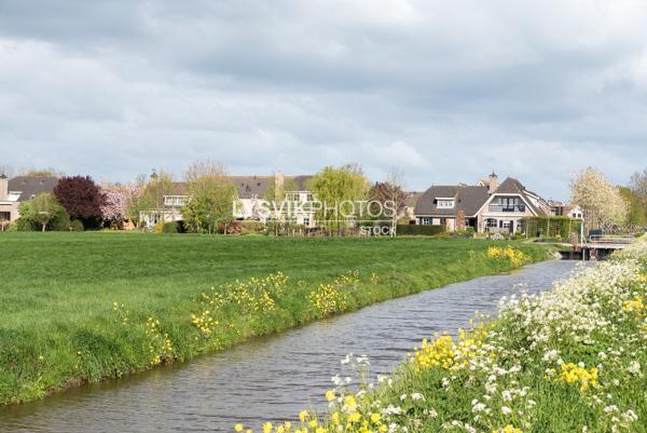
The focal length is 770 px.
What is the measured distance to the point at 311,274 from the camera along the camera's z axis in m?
33.7

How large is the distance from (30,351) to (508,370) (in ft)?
31.7

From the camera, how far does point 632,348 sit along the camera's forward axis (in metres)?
13.3

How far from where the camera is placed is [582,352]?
13461 mm

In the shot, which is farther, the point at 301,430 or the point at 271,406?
the point at 271,406

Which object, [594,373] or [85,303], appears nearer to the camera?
[594,373]

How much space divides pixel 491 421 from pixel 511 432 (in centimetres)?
175

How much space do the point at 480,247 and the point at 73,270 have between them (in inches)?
1772

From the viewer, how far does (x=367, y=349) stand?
20.7 metres

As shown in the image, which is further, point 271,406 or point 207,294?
point 207,294

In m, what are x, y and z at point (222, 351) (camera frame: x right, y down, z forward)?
(-2.68, 3.58, 20.41)

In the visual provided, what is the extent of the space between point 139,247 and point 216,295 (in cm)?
3313

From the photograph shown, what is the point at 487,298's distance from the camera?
35.1m

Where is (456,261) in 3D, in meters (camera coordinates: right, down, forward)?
(9.12, 3.10, 52.56)

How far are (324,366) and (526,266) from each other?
4876 cm

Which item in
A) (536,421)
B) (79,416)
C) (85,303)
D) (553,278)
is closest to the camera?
(536,421)

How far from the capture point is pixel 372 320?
26.8 meters

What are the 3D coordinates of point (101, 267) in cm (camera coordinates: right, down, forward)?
(-1049, 240, 3634)

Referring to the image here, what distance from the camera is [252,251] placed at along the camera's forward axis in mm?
56531

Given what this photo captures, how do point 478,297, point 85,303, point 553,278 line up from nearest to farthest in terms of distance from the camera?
point 85,303 → point 478,297 → point 553,278

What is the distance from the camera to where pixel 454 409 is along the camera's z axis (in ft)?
33.9

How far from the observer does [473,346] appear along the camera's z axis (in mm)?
11641

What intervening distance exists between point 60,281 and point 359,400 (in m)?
19.7
